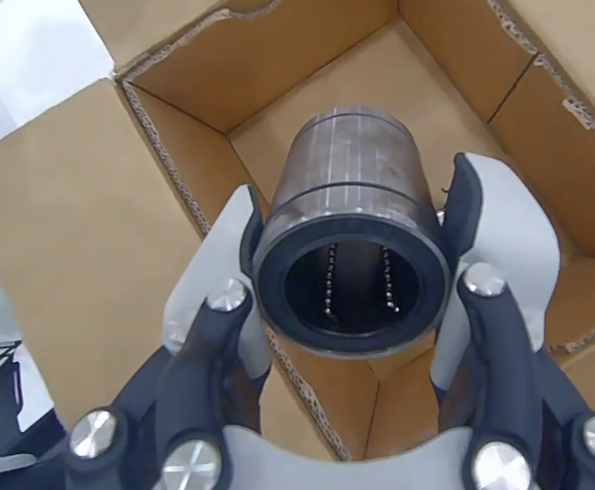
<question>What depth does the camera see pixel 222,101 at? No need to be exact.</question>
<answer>0.37 m</answer>
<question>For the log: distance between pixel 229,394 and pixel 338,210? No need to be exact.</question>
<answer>0.04 m</answer>
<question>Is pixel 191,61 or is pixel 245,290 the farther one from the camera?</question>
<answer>pixel 191,61</answer>
